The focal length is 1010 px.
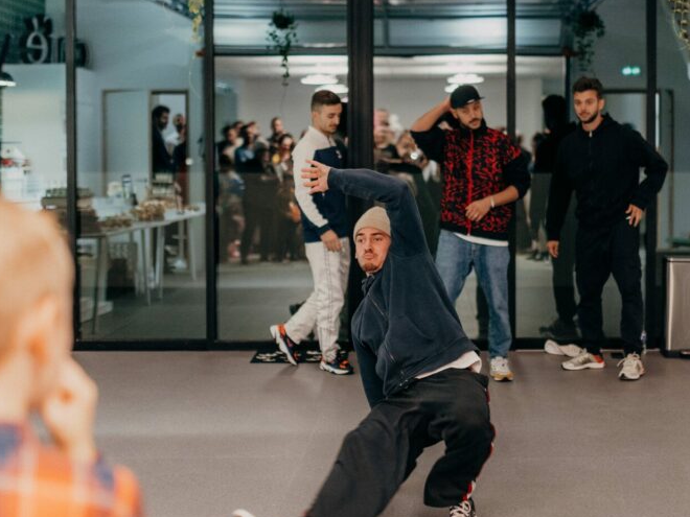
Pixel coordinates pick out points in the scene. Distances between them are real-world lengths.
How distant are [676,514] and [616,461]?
670mm

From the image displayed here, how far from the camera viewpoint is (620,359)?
6465 mm

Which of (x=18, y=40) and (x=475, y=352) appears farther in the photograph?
(x=18, y=40)

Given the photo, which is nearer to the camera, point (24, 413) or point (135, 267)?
point (24, 413)

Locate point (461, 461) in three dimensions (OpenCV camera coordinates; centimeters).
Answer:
(38, 65, 325)

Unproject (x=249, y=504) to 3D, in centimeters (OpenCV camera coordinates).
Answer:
(-34, 89, 365)

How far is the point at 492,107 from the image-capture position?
6.74m

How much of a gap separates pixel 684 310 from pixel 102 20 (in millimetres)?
4327

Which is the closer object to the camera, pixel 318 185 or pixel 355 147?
pixel 318 185

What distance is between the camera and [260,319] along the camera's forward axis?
6.96 meters

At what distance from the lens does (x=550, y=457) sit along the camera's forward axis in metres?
4.23

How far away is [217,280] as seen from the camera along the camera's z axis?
22.9 feet

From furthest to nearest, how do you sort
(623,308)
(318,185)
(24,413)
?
(623,308) > (318,185) > (24,413)

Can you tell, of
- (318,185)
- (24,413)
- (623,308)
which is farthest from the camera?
(623,308)

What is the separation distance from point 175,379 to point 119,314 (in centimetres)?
127

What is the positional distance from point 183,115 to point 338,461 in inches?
169

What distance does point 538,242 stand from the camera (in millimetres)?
6844

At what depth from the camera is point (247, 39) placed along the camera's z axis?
6.86m

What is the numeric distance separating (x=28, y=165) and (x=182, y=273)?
1271mm

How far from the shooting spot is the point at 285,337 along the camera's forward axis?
6379mm

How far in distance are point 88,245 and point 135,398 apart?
1895mm

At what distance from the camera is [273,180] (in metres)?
6.95

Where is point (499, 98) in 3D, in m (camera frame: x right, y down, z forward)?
(1.03, -1.07, 6.74)
